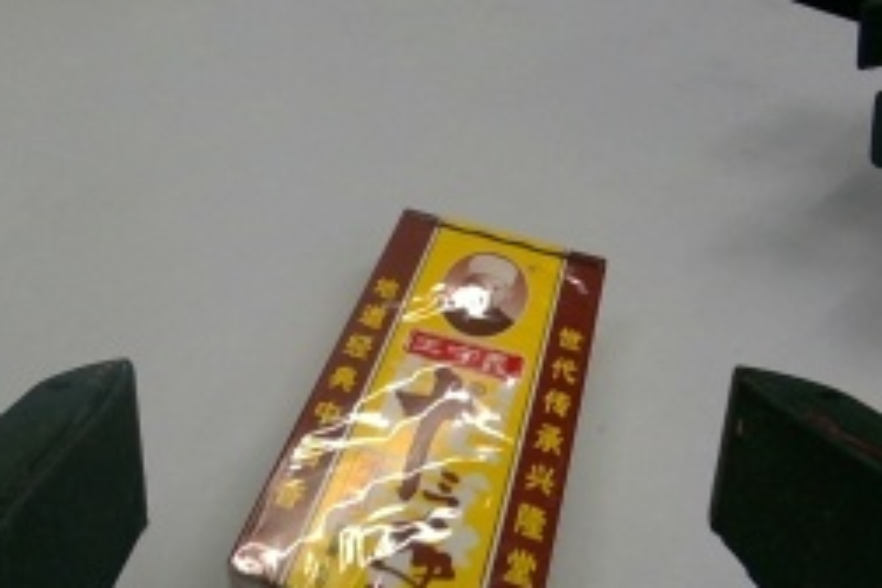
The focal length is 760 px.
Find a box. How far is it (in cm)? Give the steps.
Location: (397, 537)
Opposite edges: (306, 406), (562, 491)
Size in pixels = √((562 − 306)² + (491 − 406)²) = 270 px
Physical size ≈ 5.7 cm
Distance from the camera = focal length × physical size / size in pixels = 760 × 5.7 / 270 = 16.0 cm
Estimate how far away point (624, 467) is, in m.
0.190
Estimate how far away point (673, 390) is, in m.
0.209
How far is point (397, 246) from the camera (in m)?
0.205
